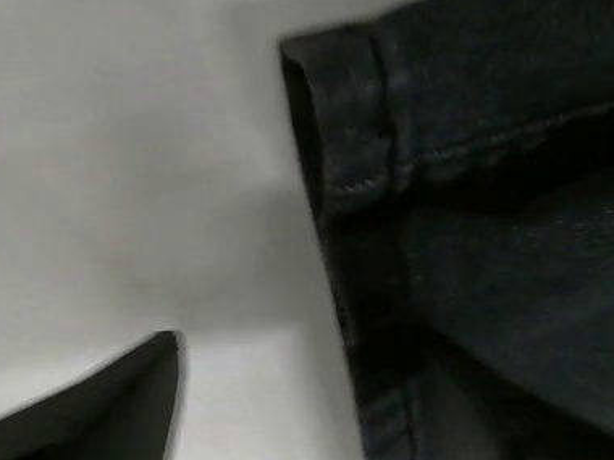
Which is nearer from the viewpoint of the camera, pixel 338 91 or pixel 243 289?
pixel 338 91

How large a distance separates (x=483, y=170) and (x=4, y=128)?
10.1cm

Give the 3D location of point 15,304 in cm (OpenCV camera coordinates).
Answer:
(-6.9, 1.8, 15.1)

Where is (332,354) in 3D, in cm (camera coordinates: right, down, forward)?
(0.7, 3.3, 16.5)

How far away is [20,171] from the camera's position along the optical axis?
13.8 centimetres

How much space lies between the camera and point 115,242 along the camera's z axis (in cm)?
14.7

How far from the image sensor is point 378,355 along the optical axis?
0.150 meters

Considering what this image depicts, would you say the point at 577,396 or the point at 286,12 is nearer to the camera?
the point at 286,12

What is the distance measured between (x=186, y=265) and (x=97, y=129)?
37 millimetres

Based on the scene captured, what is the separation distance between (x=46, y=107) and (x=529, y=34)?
0.322ft

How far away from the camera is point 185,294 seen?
15.4 centimetres

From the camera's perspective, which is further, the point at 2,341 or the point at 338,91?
the point at 2,341

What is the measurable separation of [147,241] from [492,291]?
81mm

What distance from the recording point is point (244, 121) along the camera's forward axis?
0.138 meters

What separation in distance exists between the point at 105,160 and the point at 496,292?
9.3cm

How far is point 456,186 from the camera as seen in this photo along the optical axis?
0.441 ft

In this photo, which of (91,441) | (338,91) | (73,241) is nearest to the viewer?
(91,441)

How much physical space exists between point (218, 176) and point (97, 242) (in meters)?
0.032

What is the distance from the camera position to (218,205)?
145 millimetres

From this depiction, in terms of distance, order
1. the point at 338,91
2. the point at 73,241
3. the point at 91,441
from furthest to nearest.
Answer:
the point at 73,241 > the point at 338,91 > the point at 91,441

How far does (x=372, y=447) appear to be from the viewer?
0.165 meters

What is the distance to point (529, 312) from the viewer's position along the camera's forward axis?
149mm

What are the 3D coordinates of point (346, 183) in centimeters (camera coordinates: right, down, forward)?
(0.8, -0.9, 13.0)
